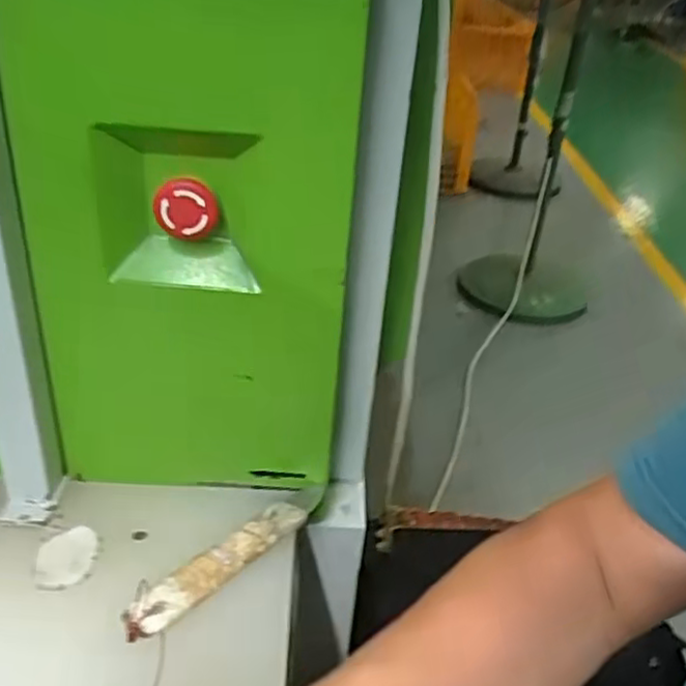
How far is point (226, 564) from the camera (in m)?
0.47
